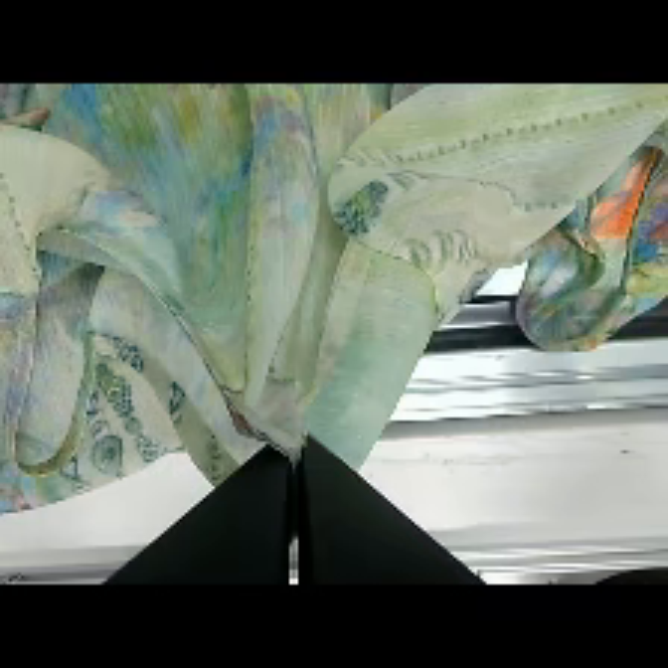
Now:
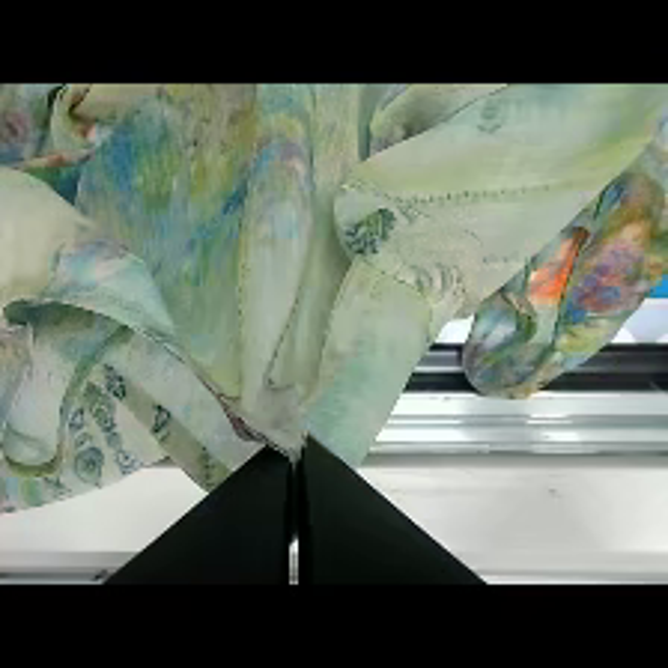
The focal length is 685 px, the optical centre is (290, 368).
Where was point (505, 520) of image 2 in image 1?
[571, 486]
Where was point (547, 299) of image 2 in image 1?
[613, 236]
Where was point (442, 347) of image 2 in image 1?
[492, 299]
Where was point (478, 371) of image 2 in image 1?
[536, 323]
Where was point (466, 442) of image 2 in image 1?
[525, 403]
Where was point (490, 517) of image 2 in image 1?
[554, 483]
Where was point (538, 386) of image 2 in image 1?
[605, 335]
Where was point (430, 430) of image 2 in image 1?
[484, 393]
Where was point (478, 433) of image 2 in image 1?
[538, 392]
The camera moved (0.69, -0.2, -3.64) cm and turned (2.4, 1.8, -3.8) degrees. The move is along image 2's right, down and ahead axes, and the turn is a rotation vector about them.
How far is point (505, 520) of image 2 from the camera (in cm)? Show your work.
Same point in image 1: (571, 486)
Lens distortion: small
Without the rotation = (571, 486) rotated by (-2.4, -1.8, 3.8) degrees = (539, 532)
Disparity in x = 539 - 505 = 34 px
Pixels from centre = 539 - 290 = 249 px
Depth = (focal length × move right - pixels from centre × move ahead) / disparity = (685 × 0.69 - 249 × (-3.64)) / 34 = (472.65 - (-906.36)) / 34 = 1379.01 / 34 = 40.6 cm
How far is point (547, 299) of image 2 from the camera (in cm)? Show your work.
Same point in image 1: (613, 236)
Lens distortion: small
Without the rotation = (613, 236) rotated by (-2.4, -1.8, 3.8) degrees = (592, 288)
Disparity in x = 592 - 547 = 45 px
Pixels from centre = 592 - 290 = 302 px
Depth = (focal length × move right - pixels from centre × move ahead) / disparity = (685 × 0.69 - 302 × (-3.64)) / 45 = (472.65 - (-1099.28)) / 45 = 1571.93 / 45 = 34.9 cm
